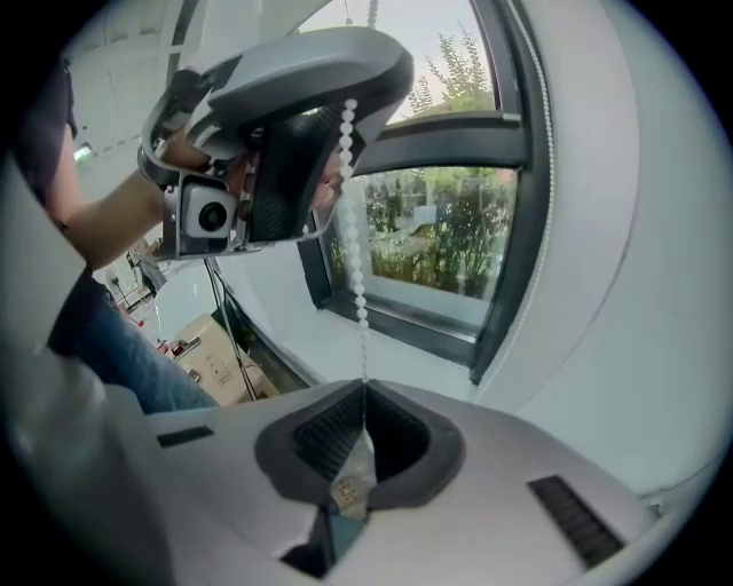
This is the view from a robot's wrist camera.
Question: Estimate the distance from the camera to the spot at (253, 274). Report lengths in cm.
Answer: 56.2 centimeters

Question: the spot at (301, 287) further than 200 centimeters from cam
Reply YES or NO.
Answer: NO

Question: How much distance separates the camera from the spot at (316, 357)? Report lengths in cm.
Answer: 62.4 centimeters

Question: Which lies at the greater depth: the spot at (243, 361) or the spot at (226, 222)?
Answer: The spot at (243, 361)

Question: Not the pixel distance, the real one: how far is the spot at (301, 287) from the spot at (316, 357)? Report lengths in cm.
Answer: 31.4 centimeters

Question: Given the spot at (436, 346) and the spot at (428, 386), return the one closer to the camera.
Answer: The spot at (428, 386)

